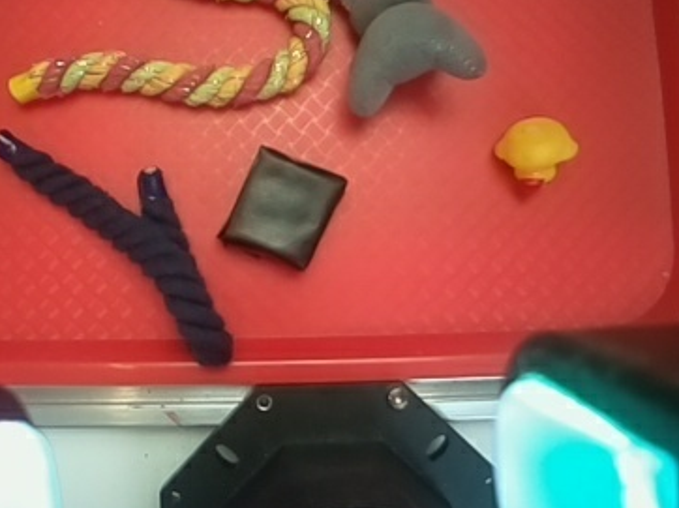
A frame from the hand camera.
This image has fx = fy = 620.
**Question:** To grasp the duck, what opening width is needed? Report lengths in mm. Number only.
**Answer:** 34

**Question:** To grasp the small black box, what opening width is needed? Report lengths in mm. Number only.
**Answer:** 43

